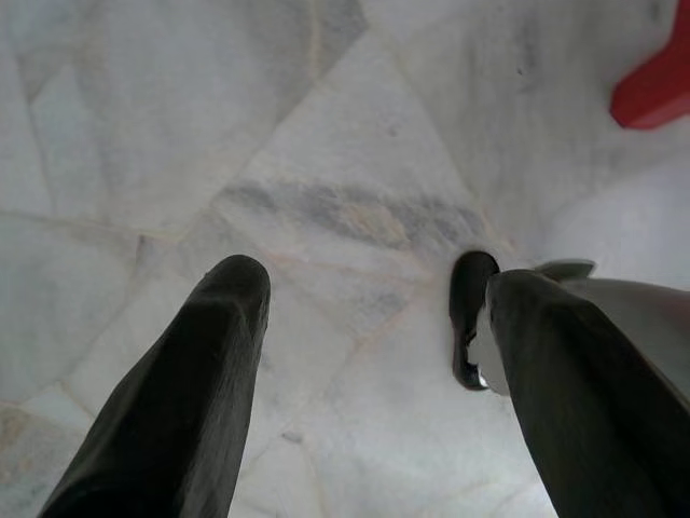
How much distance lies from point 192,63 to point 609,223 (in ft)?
2.104

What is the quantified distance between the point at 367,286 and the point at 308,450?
0.859ft

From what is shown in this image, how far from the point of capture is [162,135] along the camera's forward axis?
2.159ft

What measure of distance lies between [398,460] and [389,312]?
0.219 meters

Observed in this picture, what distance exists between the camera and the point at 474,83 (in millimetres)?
605

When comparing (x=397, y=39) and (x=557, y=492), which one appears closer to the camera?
(x=557, y=492)

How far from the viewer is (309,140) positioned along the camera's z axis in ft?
2.072

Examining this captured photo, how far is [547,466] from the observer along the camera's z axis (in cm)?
7.5

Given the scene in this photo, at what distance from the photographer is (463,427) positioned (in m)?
0.626

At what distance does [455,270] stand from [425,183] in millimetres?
129

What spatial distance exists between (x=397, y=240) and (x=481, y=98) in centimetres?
22.9

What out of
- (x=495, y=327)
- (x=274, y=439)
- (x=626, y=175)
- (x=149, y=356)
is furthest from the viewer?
(x=274, y=439)

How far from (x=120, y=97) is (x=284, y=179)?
28.8 centimetres

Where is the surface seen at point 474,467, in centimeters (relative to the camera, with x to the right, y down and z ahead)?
(18.7, 30.1, 62.7)

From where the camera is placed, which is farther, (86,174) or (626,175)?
(86,174)

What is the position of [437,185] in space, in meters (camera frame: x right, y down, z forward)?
(0.129, -0.105, 0.616)

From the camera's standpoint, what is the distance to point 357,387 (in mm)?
640

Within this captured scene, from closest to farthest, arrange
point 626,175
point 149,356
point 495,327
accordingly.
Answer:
point 149,356
point 495,327
point 626,175

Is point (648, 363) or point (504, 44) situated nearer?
point (648, 363)

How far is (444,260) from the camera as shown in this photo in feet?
2.032

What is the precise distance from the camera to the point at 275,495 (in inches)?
26.00

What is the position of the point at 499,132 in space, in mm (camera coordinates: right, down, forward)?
(215, -177, 604)

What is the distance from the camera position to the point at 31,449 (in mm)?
712
